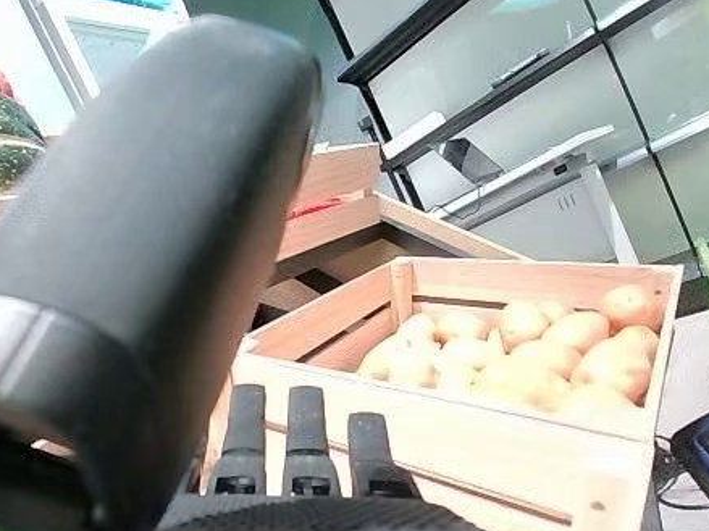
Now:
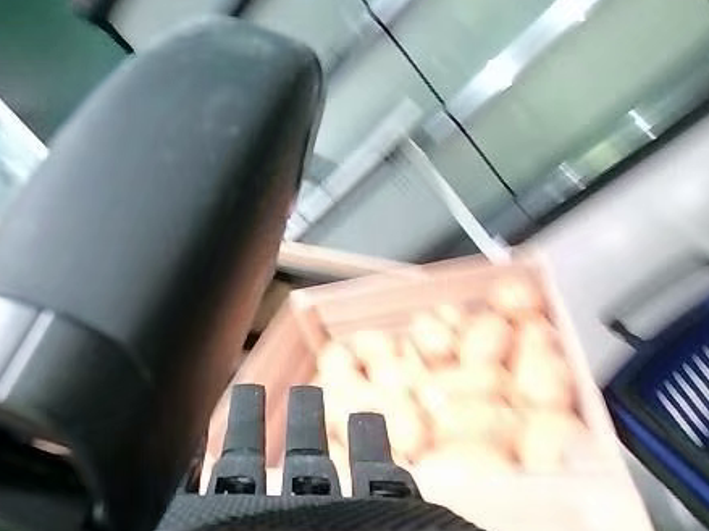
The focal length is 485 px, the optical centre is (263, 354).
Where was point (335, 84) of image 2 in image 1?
[527, 88]
